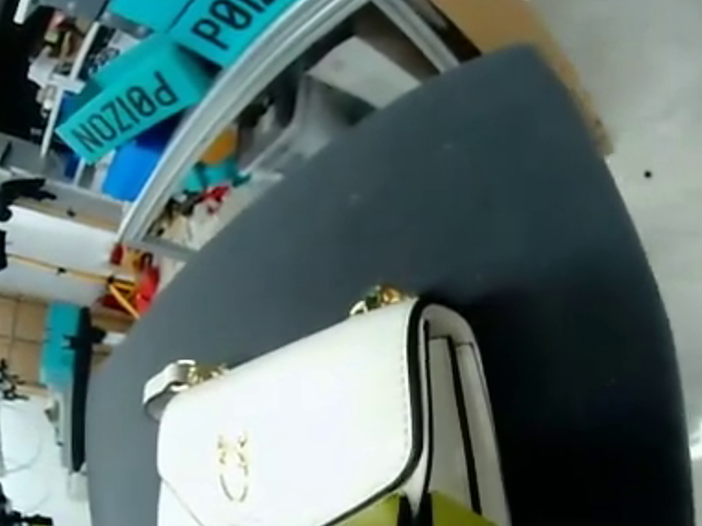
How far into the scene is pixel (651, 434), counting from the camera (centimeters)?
~8.8 cm

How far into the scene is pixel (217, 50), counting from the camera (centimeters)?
~67.1 cm

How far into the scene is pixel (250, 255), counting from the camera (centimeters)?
~30.3 cm

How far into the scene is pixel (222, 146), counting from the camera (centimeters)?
~188.3 cm

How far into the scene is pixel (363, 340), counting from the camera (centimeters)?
~13.8 cm

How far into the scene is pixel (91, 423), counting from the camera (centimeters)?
~79.2 cm

